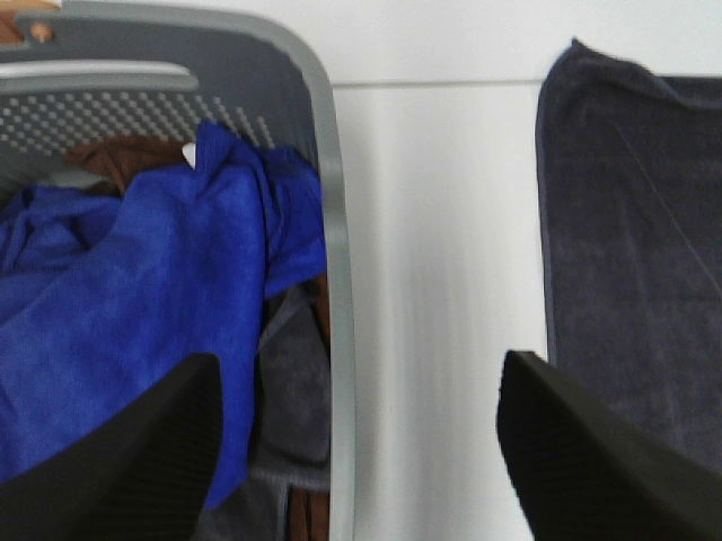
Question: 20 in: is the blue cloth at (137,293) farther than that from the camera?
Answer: nope

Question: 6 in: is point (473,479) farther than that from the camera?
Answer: yep

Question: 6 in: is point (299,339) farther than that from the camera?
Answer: yep

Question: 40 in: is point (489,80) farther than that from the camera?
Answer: nope

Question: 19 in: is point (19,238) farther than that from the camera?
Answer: nope

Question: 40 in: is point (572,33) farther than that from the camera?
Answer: nope

